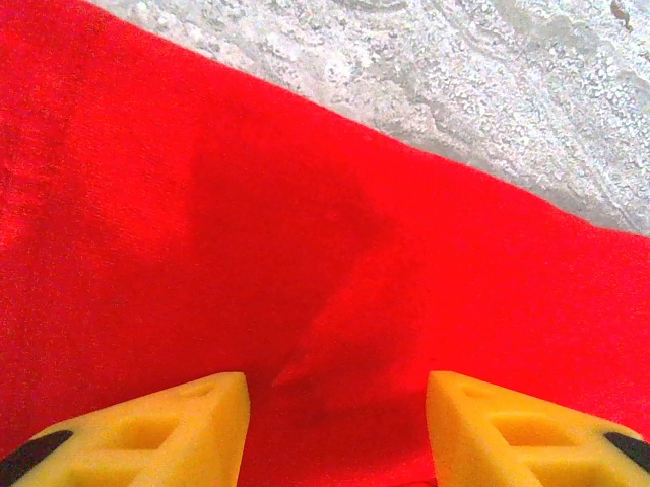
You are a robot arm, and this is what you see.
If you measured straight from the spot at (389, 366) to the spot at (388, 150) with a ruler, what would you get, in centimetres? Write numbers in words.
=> six centimetres
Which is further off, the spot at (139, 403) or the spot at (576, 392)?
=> the spot at (576, 392)
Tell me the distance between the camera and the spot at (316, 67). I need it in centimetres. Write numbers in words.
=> ten centimetres
